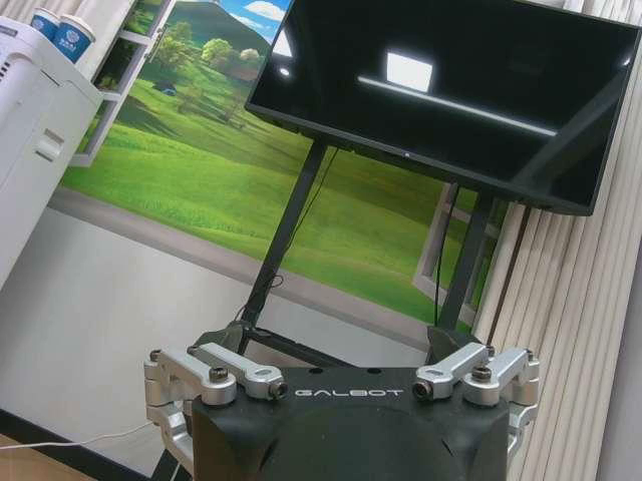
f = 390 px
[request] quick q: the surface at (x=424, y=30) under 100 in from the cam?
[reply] Yes
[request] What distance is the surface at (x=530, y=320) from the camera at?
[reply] 40.8 in.
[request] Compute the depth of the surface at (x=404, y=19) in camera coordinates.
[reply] About 43.9 in from the camera.
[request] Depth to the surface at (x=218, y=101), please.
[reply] It's roughly 54.4 in from the lens.
